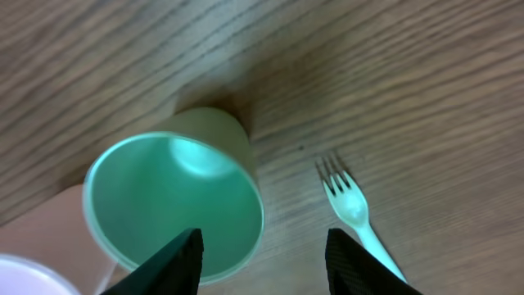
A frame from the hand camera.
Prompt: Nearest to the fingers out of the green cup at <169, 181> and the pale pink cup at <46, 237>?
Response: green cup

